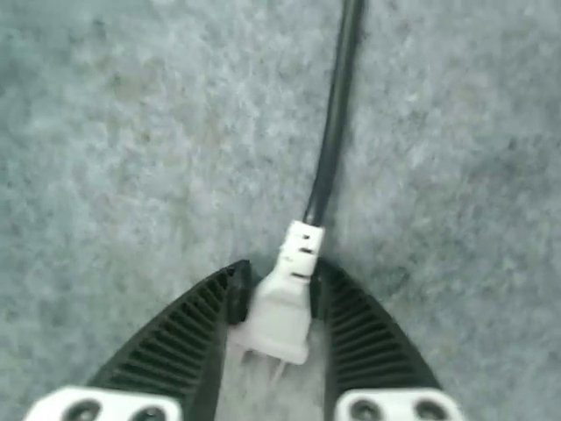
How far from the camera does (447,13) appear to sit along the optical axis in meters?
0.113

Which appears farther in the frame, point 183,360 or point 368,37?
point 368,37

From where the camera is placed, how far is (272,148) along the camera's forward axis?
12.1 cm

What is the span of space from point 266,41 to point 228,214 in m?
0.053

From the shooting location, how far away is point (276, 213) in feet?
0.405

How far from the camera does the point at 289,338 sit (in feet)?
0.385

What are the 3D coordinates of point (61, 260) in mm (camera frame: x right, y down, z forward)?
(-70, 17, 129)

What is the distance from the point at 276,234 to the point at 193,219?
2.7 centimetres

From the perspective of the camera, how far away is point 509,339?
12.7 cm

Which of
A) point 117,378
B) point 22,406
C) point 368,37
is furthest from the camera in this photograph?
point 22,406

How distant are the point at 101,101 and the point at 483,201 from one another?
0.119 metres

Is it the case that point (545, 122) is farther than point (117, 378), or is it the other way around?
point (545, 122)

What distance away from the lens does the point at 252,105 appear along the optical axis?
0.390 ft

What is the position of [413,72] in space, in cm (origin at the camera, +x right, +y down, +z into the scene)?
(4.0, -3.9, 11.6)

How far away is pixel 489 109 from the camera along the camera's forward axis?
0.382 feet

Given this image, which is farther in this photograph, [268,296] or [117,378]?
[268,296]

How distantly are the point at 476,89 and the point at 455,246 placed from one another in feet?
0.153

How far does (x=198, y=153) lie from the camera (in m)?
0.122

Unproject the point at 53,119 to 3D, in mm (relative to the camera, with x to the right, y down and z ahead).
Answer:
(-68, -27, 122)

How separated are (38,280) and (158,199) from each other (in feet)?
0.161

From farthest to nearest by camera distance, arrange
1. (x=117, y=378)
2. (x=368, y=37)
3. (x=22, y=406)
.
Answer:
(x=22, y=406)
(x=368, y=37)
(x=117, y=378)

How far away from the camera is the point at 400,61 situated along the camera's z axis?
0.115 meters

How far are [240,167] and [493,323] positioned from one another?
93 millimetres
